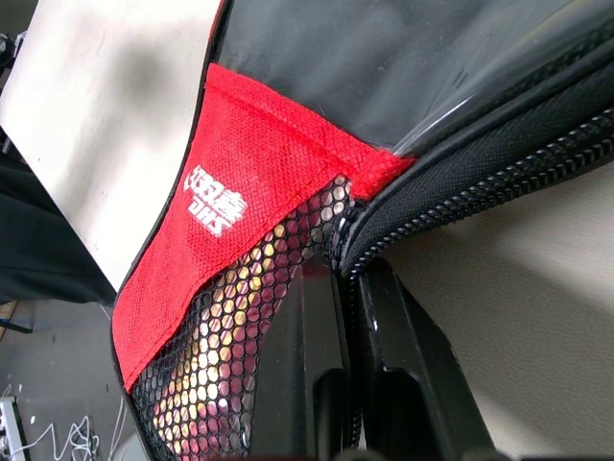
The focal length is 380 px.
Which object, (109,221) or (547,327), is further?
(109,221)

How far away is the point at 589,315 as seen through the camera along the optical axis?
80 millimetres

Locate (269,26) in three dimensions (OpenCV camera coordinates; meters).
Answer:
(-0.012, -0.077, 0.142)

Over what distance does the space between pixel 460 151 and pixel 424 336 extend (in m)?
0.033

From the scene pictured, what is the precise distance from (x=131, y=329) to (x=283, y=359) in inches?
4.15

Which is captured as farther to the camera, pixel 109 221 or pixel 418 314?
pixel 109 221

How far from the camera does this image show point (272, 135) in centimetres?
11.0

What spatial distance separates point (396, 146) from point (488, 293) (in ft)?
0.143

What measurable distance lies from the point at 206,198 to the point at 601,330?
0.108 meters

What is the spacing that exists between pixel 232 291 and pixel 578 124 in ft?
0.283

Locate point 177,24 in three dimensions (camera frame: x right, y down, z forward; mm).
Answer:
(-78, -129, 236)

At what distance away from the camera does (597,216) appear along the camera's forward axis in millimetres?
80

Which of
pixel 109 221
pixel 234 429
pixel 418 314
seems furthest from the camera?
pixel 109 221

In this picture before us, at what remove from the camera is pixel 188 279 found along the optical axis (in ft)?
0.395

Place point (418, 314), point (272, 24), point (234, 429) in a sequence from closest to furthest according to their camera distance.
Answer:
point (418, 314) → point (234, 429) → point (272, 24)

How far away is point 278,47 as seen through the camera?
0.135 metres

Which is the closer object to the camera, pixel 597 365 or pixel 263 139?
pixel 597 365

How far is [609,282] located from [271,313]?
76 mm

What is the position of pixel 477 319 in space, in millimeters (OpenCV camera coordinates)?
(43, 22, 92)

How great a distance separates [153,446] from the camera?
121 millimetres

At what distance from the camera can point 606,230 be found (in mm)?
79

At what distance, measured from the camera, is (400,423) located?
0.204ft

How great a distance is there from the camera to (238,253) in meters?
0.108
